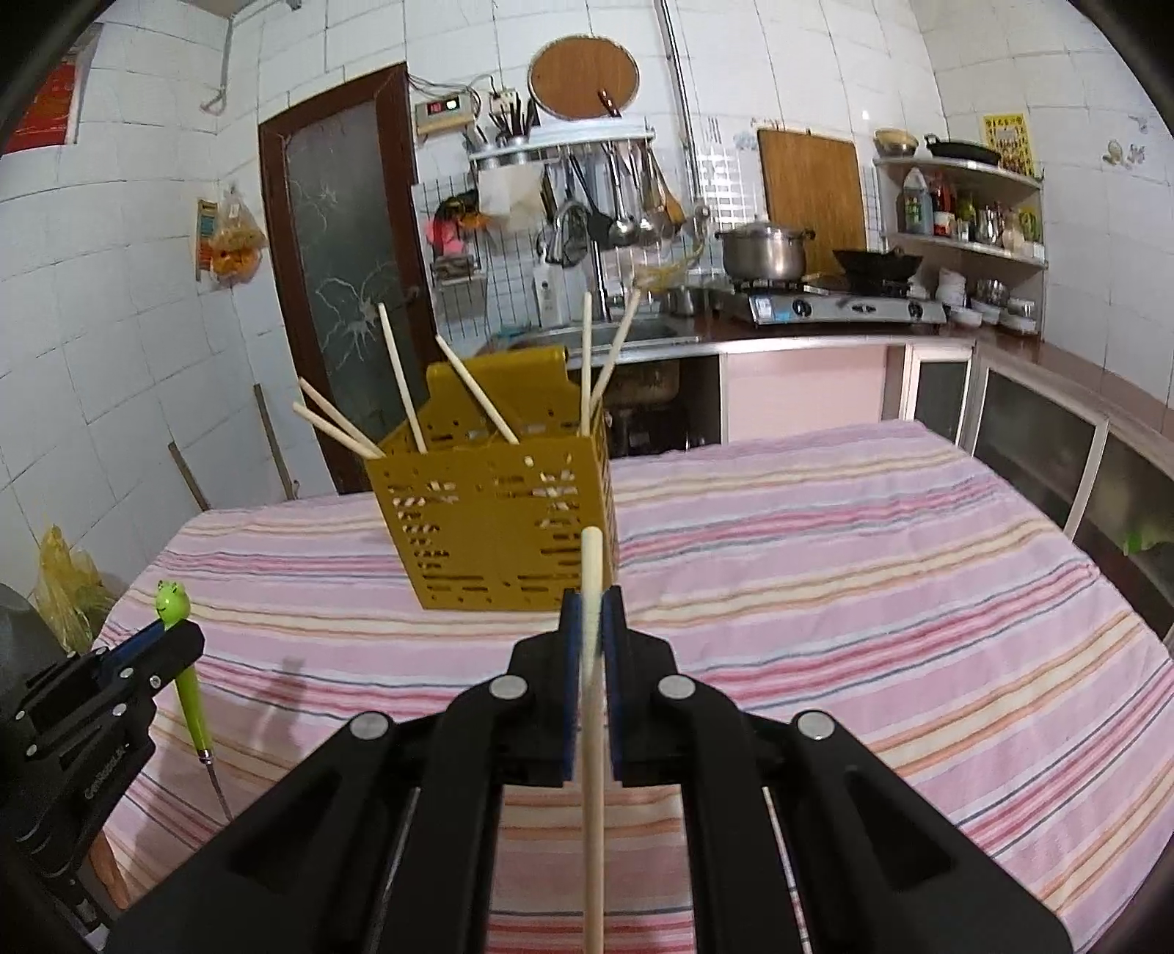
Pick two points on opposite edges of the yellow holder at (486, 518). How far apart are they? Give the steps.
Real size ≈ 18.2 cm
Opposite edges: (471, 359), (511, 610)
Size in the image = sqrt((511 - 471)^2 + (610 - 359)^2) = 254 px
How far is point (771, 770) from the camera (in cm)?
6.5
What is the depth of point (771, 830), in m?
0.045
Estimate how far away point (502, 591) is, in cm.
30.5
